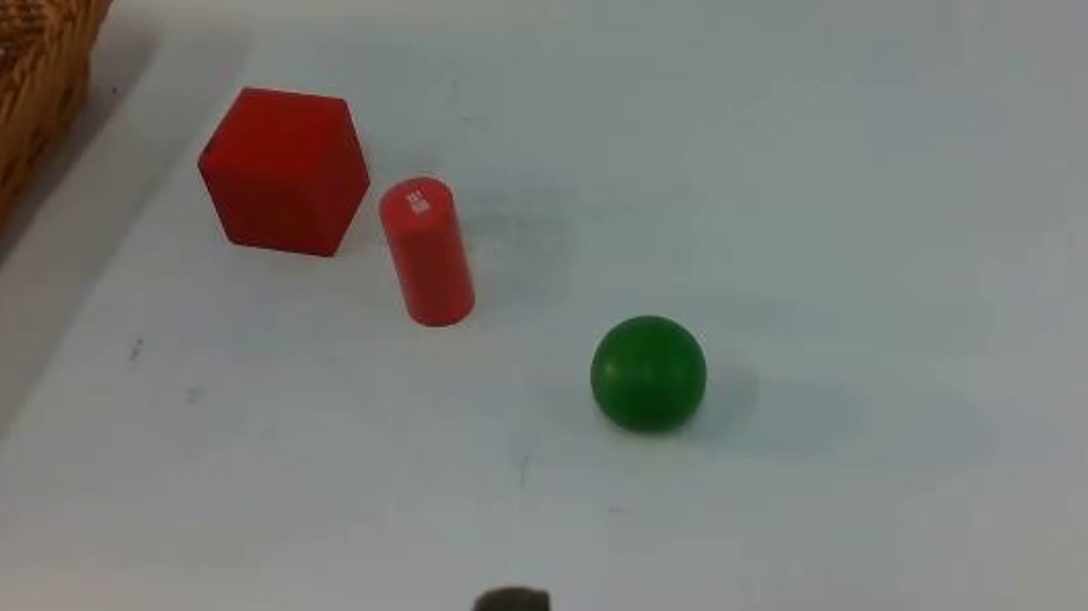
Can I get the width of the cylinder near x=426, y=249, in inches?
That'd be about 1.1 in.
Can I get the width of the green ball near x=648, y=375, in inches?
That'd be about 1.7 in.
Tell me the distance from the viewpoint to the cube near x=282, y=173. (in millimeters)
Estimated at 508 mm.
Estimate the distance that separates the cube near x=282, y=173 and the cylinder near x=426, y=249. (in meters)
About 0.075 m, straight-line.
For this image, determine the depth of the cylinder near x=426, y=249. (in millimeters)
Close to 481 mm.
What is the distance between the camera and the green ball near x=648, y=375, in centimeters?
Depth: 45.3 cm.
